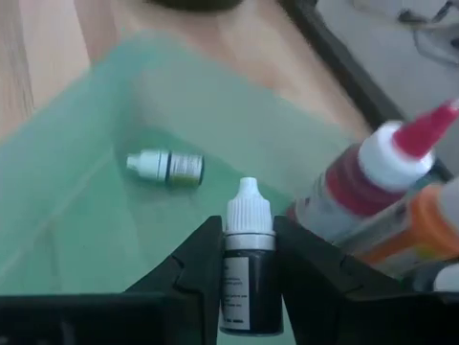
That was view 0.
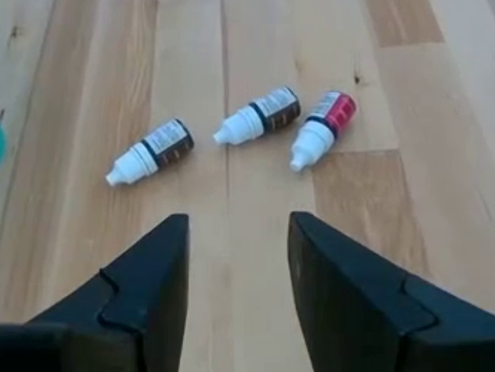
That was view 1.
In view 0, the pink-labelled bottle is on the right.
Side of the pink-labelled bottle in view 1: right.
